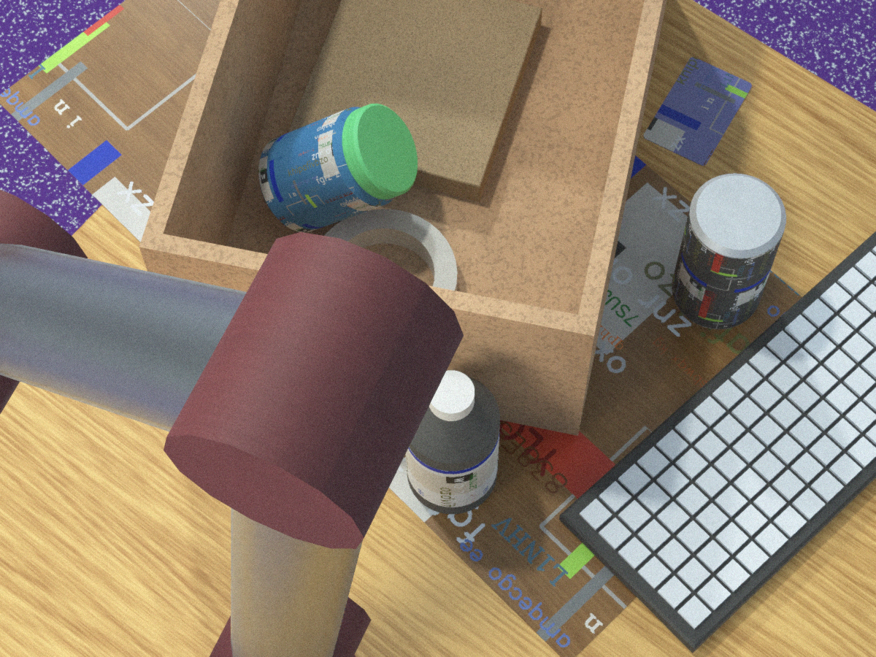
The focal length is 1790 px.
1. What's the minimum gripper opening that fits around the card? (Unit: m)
0.05 meters
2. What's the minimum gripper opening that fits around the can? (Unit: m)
0.06 meters
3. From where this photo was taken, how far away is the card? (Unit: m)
1.40 meters
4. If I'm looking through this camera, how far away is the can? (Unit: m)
1.21 meters
